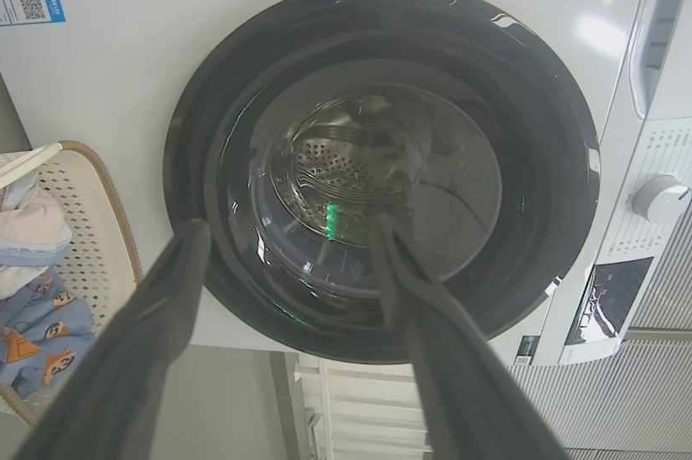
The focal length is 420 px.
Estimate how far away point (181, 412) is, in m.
1.013
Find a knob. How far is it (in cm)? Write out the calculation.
Position in the image: (662, 198)
Edges: (647, 219), (676, 179)
Size in the image = √((676 − 647)² + (219 − 179)²) = 49 px
Physical size ≈ 5.2 cm
Depth = focal length × physical size / size in the image = 420 × 5.2 / 49 = 44.6 cm
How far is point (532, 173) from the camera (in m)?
0.444
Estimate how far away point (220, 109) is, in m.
0.445
